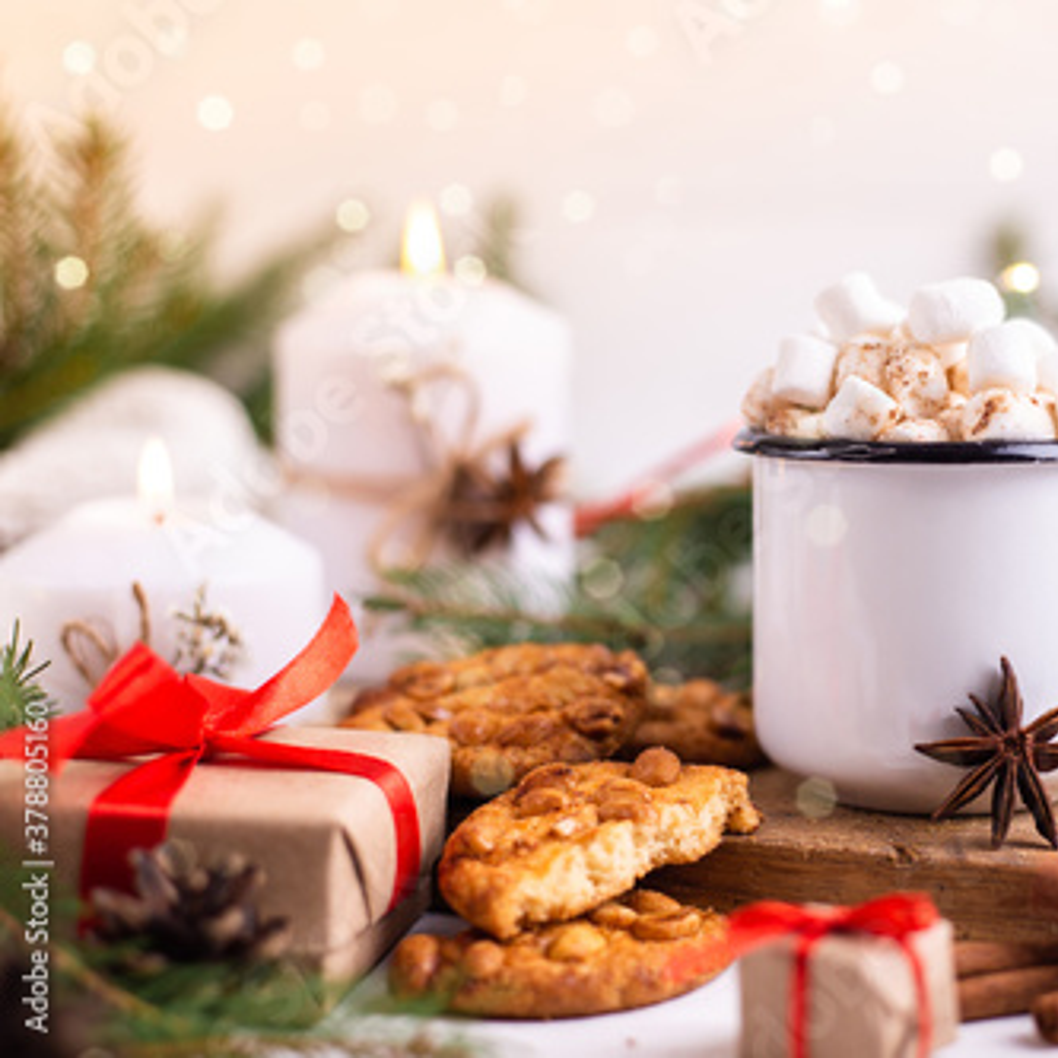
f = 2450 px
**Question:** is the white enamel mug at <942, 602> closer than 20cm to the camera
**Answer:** nope

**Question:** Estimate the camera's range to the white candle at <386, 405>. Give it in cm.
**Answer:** 65cm

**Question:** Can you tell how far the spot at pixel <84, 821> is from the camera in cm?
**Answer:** 46cm

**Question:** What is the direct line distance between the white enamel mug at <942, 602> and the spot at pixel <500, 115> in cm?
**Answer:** 39cm

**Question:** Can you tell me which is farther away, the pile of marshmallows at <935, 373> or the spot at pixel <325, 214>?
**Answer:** the spot at pixel <325, 214>

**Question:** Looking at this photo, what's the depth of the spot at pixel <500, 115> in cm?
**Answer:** 84cm

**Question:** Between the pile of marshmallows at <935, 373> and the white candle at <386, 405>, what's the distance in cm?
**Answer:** 19cm

